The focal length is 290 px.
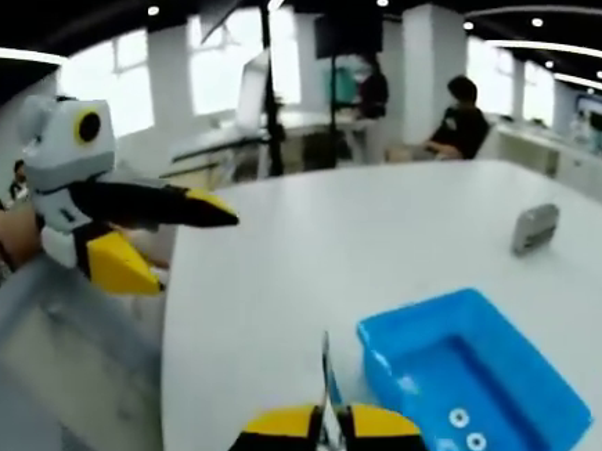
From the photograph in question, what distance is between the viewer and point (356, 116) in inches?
88.09

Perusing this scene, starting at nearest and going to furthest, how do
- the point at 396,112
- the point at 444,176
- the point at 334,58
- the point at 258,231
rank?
the point at 258,231 < the point at 444,176 < the point at 334,58 < the point at 396,112

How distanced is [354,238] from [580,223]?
567 mm

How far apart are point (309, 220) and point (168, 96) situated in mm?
3726

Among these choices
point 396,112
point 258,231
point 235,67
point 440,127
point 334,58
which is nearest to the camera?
point 258,231

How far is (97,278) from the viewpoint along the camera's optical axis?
0.13 meters

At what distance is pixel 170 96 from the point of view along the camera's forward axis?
3317mm

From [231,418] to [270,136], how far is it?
0.85 metres

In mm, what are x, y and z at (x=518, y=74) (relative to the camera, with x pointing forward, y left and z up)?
(3882, -3956, 3083)

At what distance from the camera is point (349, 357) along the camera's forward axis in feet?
0.79

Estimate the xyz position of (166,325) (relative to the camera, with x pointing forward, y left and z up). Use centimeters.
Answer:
(29.6, 15.6, -10.9)

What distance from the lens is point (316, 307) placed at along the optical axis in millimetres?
307

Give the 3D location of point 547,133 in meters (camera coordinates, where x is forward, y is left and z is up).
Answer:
(3.098, -3.610, 1.552)

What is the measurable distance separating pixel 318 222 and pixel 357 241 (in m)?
0.10

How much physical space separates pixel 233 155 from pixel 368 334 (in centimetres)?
216.6

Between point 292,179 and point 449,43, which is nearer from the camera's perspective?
point 292,179

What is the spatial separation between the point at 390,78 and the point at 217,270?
13.919 ft

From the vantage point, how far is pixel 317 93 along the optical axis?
3.84 m

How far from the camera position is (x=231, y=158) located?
2215 millimetres

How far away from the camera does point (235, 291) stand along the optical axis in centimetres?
34.6

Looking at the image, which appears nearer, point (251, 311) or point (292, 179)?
point (251, 311)

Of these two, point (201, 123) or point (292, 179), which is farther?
point (201, 123)

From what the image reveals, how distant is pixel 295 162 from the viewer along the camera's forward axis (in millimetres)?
2758
